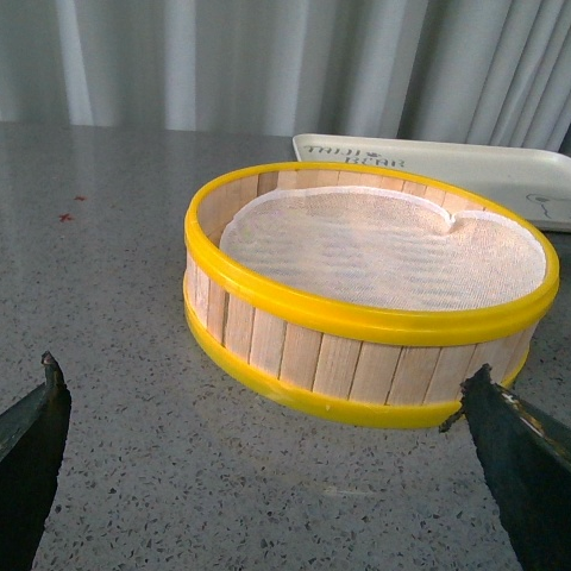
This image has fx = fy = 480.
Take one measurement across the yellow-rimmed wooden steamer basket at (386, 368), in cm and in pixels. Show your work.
Actual size ≈ 17.8 cm
Edges: (187, 264), (535, 325)
Apparent size = √((535 - 187)² + (325 - 264)²) = 353 px
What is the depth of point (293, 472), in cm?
20.9
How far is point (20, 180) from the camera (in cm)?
51.2
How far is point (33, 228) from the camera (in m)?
0.408
